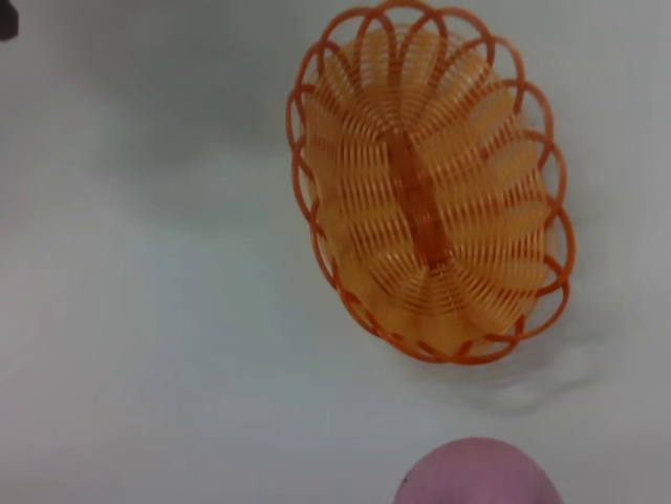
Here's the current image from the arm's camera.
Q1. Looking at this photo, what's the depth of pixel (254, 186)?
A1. Approx. 334 millimeters.

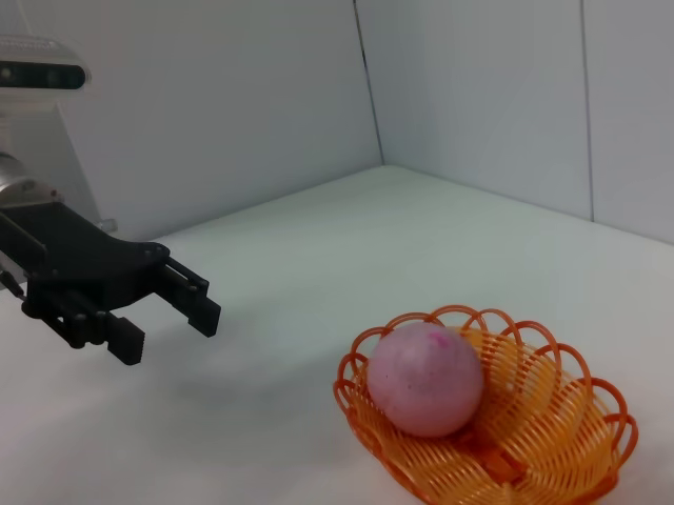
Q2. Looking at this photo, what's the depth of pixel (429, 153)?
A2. Approx. 814 millimeters.

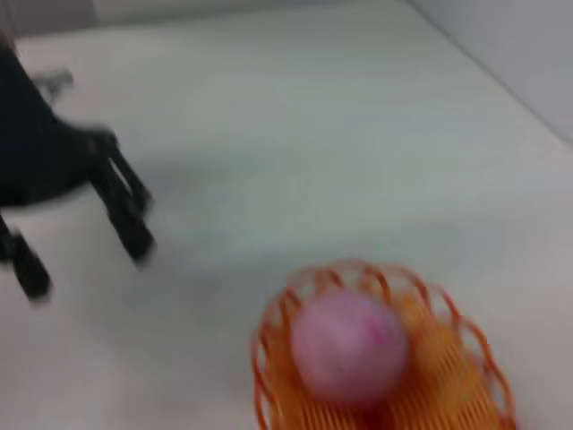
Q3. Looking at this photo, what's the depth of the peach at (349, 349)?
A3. Approx. 273 millimeters.

